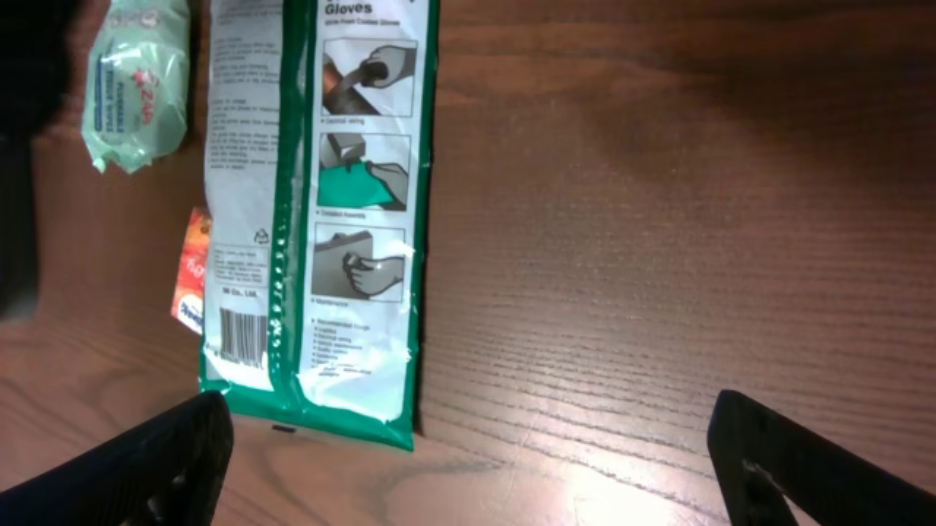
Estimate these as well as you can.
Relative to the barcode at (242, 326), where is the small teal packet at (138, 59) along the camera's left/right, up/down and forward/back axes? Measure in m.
left 0.09 metres / up 0.17 metres / forward 0.04 metres
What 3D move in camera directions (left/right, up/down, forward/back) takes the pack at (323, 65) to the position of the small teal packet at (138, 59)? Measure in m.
left 0.14 metres / up 0.03 metres / forward 0.06 metres
